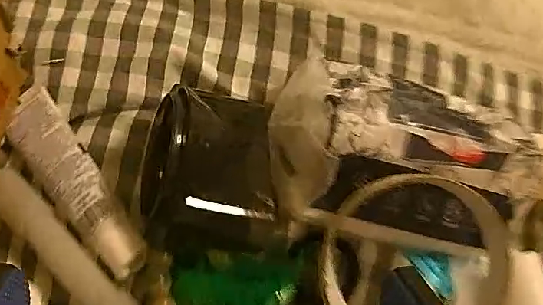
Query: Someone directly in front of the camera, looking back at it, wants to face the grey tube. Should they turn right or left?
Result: right
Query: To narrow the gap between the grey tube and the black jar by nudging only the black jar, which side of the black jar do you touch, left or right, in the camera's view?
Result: right
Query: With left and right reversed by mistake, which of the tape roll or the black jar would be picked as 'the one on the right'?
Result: the black jar
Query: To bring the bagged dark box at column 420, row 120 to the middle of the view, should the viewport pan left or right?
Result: right
